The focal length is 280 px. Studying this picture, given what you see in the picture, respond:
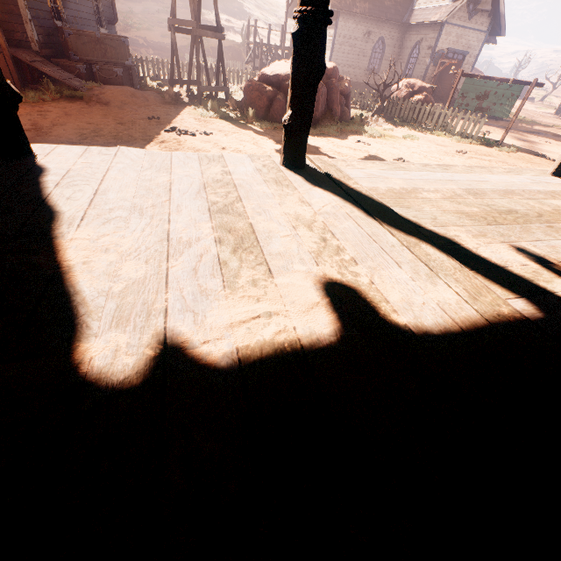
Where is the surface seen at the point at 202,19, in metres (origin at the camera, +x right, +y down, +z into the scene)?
(-9.82, -32.63, 35.09)

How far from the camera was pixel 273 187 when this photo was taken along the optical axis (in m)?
2.46

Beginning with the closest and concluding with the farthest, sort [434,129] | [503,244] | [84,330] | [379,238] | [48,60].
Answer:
1. [84,330]
2. [379,238]
3. [503,244]
4. [48,60]
5. [434,129]

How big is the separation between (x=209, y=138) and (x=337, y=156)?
132 inches

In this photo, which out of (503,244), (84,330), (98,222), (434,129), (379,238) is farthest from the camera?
(434,129)

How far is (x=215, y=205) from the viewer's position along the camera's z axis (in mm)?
2035

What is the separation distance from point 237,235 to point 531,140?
64.3 feet

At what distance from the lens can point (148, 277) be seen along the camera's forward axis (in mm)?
1356

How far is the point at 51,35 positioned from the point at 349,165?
13.3 metres

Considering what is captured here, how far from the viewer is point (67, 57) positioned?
1008cm

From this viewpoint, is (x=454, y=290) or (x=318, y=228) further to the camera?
(x=318, y=228)

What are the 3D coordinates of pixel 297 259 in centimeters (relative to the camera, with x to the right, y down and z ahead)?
(10, -12, 160)

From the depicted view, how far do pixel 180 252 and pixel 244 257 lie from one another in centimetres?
35

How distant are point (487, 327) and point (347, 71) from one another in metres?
27.8

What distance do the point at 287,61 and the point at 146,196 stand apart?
11.6 metres

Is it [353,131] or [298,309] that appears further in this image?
[353,131]

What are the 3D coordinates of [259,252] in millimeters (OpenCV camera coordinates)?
(-118, -158, 1607)

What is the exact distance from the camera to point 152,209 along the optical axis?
1.89m

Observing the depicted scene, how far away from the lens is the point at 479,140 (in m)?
12.0

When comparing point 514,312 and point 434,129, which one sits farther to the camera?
point 434,129

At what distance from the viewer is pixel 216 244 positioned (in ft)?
5.38

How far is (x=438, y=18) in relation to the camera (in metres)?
18.4

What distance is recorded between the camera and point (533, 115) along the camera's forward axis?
31.0 m
